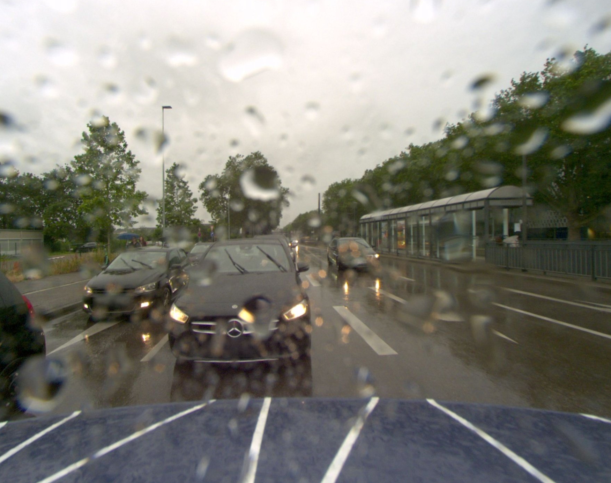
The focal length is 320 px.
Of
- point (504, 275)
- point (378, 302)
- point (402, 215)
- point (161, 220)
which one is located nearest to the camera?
point (378, 302)

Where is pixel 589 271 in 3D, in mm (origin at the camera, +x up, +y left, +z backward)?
(-780, -7245, -9232)

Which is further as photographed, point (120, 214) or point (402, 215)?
point (402, 215)

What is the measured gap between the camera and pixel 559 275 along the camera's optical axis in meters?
10.1

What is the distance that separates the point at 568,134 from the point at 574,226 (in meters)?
12.6

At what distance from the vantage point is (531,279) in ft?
34.5

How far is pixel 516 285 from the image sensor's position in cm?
1041

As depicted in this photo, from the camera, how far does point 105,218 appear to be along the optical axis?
57.5 feet

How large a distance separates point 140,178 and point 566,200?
43.2 meters

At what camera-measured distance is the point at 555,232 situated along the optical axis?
203 ft

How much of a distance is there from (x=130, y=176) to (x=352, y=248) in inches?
549

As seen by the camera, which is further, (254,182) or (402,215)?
(254,182)

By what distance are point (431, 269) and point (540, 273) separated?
450 cm

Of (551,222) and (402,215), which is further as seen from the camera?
(551,222)

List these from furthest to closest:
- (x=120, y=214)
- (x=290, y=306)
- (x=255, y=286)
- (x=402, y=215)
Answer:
(x=402, y=215)
(x=120, y=214)
(x=255, y=286)
(x=290, y=306)

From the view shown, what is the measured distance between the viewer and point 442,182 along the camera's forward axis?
175ft

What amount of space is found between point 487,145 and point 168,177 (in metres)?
33.5

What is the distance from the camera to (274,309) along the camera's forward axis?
11.9ft

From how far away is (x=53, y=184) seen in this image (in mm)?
48795

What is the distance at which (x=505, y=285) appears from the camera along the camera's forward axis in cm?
1213

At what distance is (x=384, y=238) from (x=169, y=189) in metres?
20.5

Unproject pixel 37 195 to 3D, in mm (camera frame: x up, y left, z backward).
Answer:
(9194, 54115, -57568)

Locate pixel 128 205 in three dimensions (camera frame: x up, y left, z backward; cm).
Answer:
(204, 1010, -1684)
